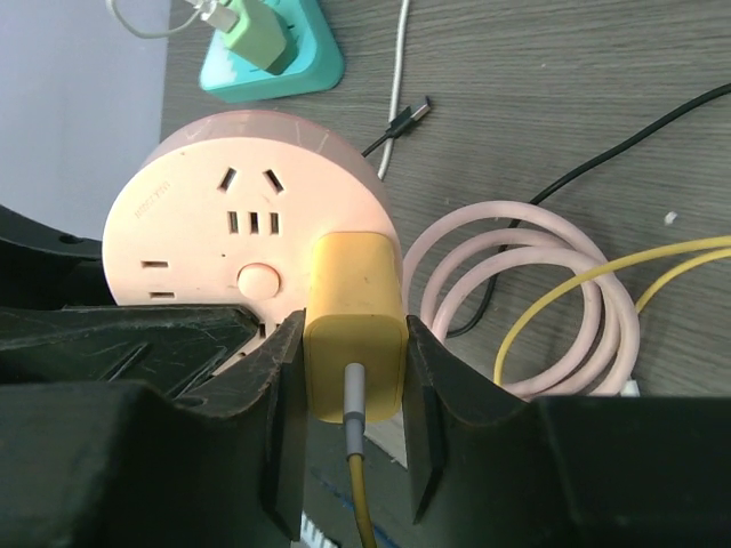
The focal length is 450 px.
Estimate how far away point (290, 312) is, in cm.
16.0
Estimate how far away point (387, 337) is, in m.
0.12
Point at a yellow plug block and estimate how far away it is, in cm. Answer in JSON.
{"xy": [356, 319], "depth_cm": 11.6}
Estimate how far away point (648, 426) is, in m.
0.03
